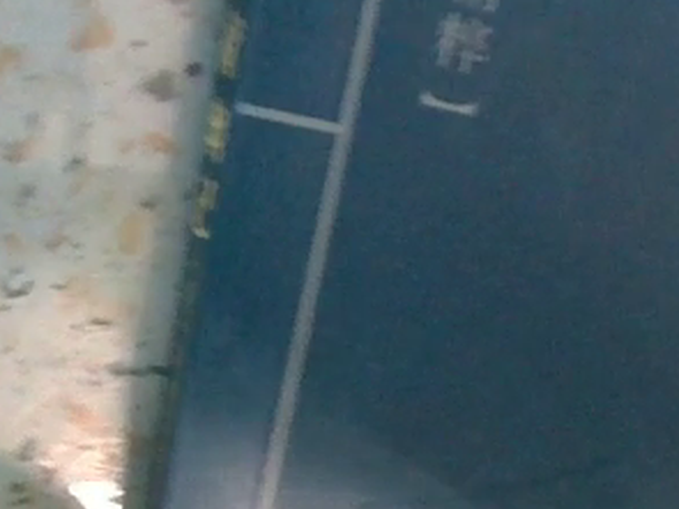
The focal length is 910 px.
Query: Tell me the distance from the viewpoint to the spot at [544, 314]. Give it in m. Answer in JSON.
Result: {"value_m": 0.095}
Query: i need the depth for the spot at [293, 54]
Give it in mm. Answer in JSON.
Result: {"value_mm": 83}
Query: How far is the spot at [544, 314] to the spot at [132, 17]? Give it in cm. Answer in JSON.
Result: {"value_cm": 4.9}
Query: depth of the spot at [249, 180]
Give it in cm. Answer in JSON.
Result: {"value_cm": 8.4}
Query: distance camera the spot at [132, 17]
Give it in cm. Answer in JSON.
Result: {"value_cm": 7.9}
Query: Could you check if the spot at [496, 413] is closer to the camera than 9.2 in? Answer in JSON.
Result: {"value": true}
